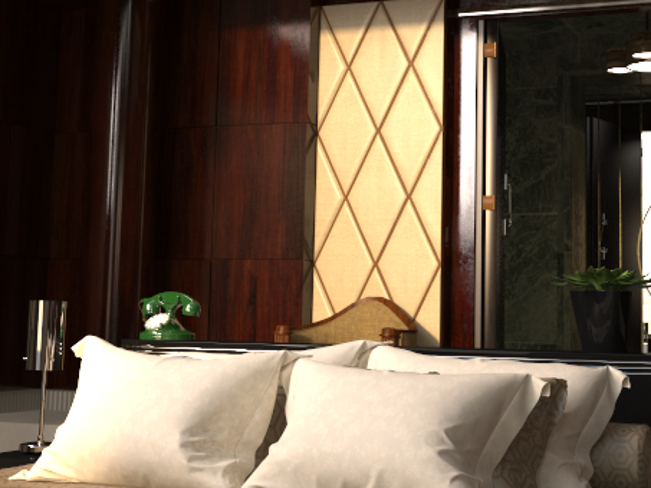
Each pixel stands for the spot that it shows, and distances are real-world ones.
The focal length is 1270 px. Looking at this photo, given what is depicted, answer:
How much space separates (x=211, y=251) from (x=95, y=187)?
0.59 metres

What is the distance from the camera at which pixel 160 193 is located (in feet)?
19.4

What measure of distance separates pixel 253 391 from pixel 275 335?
3.05 metres

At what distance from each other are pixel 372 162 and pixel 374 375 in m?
3.21

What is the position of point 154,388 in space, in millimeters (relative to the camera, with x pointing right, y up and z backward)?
(-339, -286, -2579)

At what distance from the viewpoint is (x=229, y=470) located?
98.7 inches

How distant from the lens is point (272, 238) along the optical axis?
18.6 ft

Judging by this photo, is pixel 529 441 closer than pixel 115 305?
Yes

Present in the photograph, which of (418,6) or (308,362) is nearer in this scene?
(308,362)

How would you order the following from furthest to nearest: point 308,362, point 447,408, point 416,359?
1. point 416,359
2. point 308,362
3. point 447,408

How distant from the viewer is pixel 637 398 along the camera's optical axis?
2872 mm

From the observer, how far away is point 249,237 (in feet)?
18.7

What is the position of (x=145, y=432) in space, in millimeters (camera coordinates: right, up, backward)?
(-348, -365, -2524)

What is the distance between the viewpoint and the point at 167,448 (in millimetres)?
2496

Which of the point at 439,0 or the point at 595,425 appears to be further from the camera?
the point at 439,0

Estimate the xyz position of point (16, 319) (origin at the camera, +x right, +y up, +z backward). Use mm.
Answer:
(-1416, -342, -5949)

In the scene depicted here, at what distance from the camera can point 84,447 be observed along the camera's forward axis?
259 centimetres

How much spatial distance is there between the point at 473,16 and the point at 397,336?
1.52 m

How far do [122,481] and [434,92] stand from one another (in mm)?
3249

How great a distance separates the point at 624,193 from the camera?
7.04 m

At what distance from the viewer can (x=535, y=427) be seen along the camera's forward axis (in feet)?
8.20

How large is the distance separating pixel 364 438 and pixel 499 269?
3.53 metres

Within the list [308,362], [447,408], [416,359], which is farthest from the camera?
[416,359]
